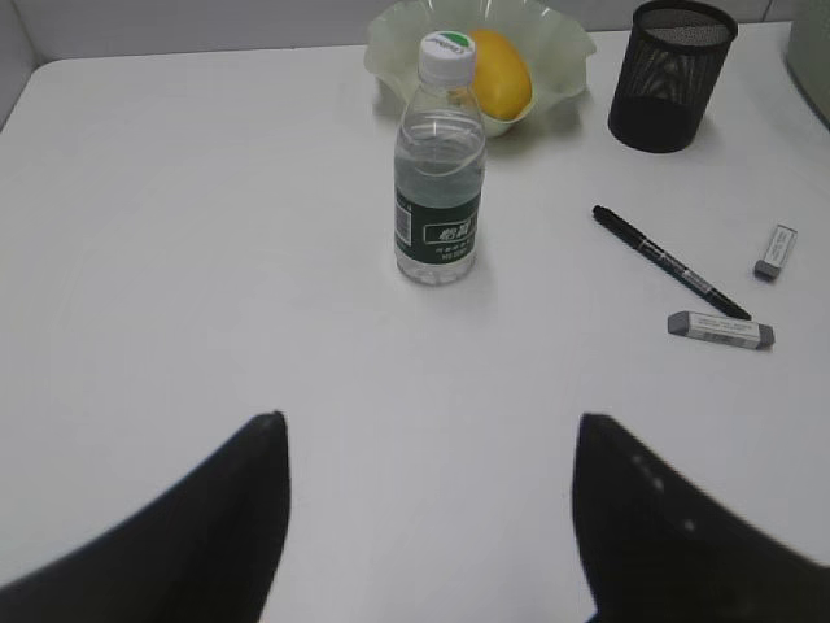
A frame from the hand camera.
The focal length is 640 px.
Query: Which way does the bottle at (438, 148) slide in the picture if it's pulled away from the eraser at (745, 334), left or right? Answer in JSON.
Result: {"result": "left"}
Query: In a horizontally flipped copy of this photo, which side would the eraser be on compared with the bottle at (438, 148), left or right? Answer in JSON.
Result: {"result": "left"}
